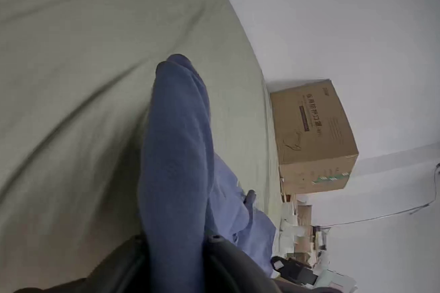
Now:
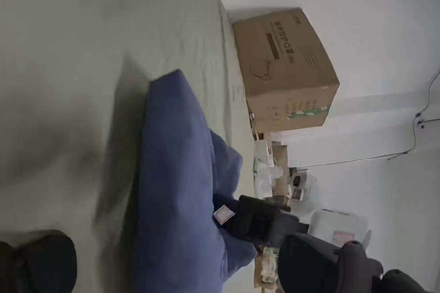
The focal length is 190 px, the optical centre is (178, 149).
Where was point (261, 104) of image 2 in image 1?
[290, 170]
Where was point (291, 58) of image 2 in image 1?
[319, 130]
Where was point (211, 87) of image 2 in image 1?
[257, 172]
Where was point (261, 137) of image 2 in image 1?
[288, 199]
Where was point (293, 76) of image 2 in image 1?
[319, 147]
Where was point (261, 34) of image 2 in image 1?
[295, 106]
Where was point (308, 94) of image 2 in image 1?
[331, 163]
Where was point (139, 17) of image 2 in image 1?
[232, 144]
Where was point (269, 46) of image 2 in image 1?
[301, 118]
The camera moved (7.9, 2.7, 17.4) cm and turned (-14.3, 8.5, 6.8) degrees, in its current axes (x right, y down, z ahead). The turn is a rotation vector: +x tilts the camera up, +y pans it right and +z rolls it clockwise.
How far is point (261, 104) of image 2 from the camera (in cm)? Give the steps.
Same point in image 1: (290, 170)
Lens distortion: too large to triangulate
Estimated depth ≈ 90.7 cm
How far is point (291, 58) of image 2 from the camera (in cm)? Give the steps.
Same point in image 1: (319, 130)
Lens distortion: too large to triangulate
Estimated depth ≈ 79.1 cm
